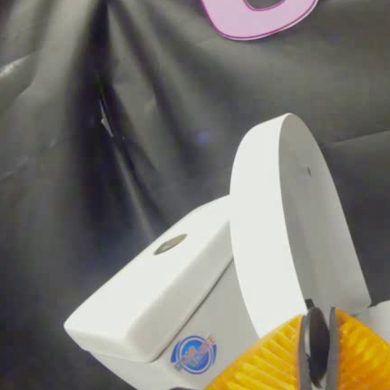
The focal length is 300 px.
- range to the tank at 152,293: 9 in.
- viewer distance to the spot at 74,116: 25 in.
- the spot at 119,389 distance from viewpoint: 20 in.
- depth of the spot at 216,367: 9 in.
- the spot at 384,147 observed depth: 22 in.
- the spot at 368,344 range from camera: 3 in.
